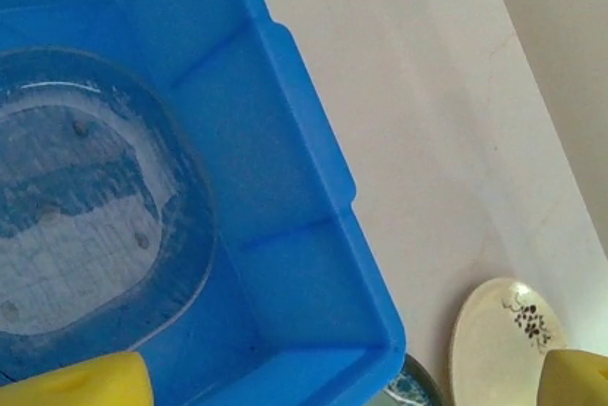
With x growing to the right, is centre_x minus the cream plate at [507, 327]'s x less than zero?
Answer: Yes
Does a leftward nudge carry the cream plate at [507, 327] toward the centre or away from the centre of the image?
Answer: Toward the centre
